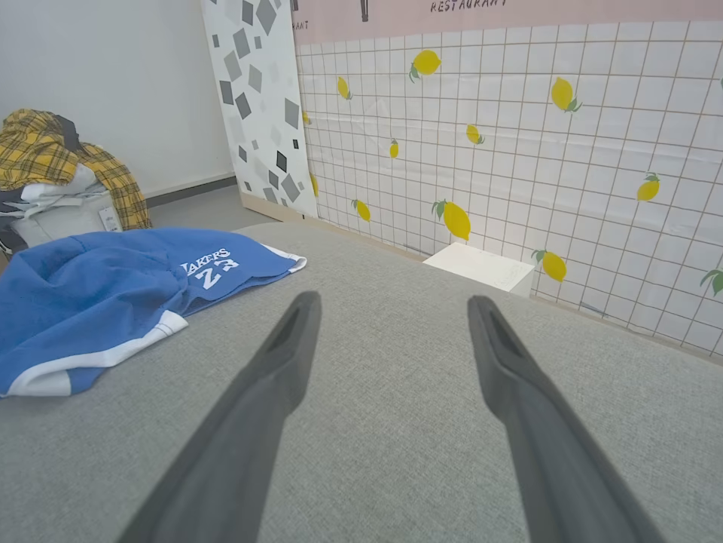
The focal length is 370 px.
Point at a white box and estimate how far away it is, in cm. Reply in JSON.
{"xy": [478, 267], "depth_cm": 85.5}
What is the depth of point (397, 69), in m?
0.891
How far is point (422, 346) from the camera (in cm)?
29.5
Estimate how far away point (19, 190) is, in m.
1.038
